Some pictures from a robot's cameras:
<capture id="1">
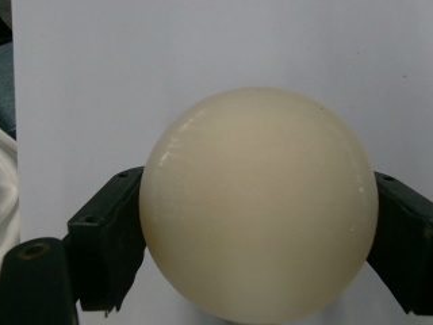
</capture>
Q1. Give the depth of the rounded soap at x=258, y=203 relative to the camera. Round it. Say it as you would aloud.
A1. three inches

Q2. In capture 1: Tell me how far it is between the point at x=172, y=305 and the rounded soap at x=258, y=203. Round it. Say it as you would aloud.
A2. three inches

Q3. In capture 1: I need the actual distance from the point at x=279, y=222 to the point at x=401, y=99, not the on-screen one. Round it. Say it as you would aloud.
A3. four inches

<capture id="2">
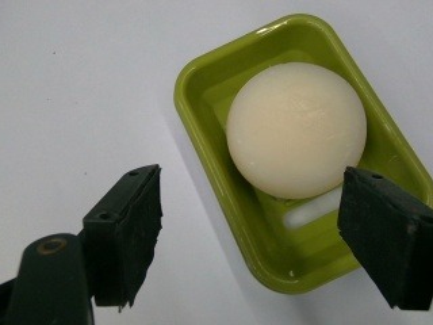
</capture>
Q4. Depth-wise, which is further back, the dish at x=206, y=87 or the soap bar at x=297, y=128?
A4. the dish

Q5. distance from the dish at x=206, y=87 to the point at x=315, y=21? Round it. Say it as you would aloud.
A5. three inches

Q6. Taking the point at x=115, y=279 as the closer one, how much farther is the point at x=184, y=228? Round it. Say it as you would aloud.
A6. four inches

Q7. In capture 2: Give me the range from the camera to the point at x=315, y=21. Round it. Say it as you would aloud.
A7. six inches

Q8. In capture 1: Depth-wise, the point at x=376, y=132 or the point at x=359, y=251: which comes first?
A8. the point at x=359, y=251

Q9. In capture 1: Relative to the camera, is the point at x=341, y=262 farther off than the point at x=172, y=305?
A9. no

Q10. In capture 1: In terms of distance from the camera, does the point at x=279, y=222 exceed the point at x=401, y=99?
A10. no

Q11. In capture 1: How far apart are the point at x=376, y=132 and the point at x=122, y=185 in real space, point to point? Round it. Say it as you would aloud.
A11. four inches

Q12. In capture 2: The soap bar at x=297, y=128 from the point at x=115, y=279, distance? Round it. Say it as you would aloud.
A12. four inches

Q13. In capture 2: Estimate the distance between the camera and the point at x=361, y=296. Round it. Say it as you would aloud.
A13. six inches

